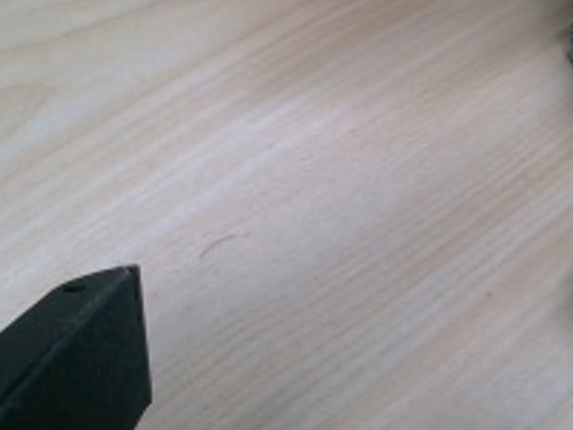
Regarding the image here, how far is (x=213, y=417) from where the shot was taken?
0.124m

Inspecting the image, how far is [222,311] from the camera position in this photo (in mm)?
135

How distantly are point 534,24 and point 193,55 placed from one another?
0.100m

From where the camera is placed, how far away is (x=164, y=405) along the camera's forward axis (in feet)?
0.410

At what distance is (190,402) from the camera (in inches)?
4.93

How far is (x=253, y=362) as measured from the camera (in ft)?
0.426

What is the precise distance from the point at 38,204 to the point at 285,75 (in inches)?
2.70

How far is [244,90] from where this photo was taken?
16.6 centimetres

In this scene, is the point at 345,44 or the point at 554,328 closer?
the point at 554,328

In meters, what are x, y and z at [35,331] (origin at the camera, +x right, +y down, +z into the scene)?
(-0.029, 0.014, 0.075)

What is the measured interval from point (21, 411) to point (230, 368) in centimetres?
6.8

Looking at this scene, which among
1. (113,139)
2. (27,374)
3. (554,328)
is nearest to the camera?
(27,374)

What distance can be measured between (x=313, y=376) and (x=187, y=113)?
74 millimetres

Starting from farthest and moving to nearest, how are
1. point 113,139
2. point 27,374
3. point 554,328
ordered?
point 113,139 > point 554,328 > point 27,374

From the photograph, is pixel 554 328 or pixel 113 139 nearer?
pixel 554 328

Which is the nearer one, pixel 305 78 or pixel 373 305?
pixel 373 305

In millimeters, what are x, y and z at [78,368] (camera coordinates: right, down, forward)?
(-24, 18, 75)

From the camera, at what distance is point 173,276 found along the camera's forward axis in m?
0.139

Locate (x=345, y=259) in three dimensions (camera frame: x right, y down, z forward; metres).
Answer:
(0.014, 0.010, 0.142)

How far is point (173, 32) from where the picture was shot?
0.570 ft

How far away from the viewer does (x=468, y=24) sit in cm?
18.2

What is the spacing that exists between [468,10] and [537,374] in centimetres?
11.0

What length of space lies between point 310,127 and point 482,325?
0.065 meters
